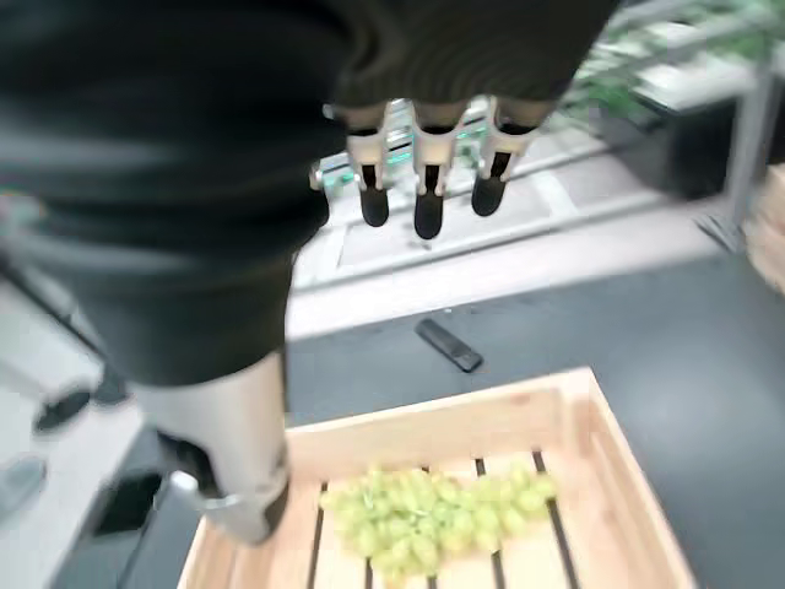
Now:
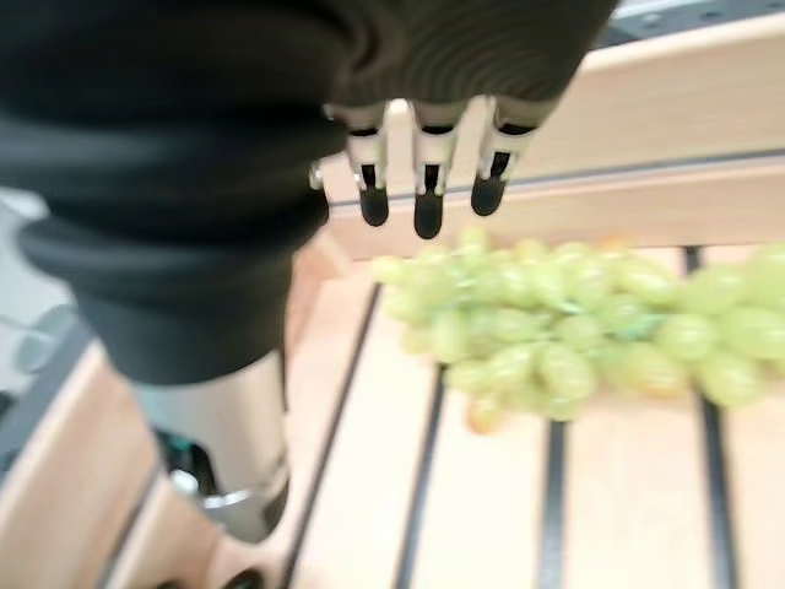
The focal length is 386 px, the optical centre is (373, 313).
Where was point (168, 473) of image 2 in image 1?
on the gripper
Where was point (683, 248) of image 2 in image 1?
[463, 449]
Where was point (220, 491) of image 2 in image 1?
on the gripper
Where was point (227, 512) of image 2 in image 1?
on the gripper
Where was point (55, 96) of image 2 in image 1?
on the gripper
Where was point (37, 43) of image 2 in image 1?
on the gripper
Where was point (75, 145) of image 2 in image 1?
on the gripper
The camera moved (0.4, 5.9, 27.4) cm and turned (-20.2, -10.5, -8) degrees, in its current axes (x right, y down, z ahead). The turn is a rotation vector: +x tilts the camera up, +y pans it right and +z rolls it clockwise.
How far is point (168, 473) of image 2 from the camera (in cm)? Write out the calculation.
In image 1: it moves with the camera, so can't triangulate
Estimated depth ≈ 7.5 cm
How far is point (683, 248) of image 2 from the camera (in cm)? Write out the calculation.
In image 1: (463, 449)
Lens distortion: small
With the camera's turn undone = (463, 449) rotated by (20.2, 10.5, 8) degrees = (523, 327)
Parallax in x = 523 − 683 = -160 px
Pixels from centre = 523 − 373 = 150 px
Depth = (focal length × move right − pixels from centre × move ahead) / parallax = (386 × 0.4 − 150 × 27.4) / (-160) = (154.4 − 4110) / (-160) = -3955.6 / (-160) = 24.7 cm
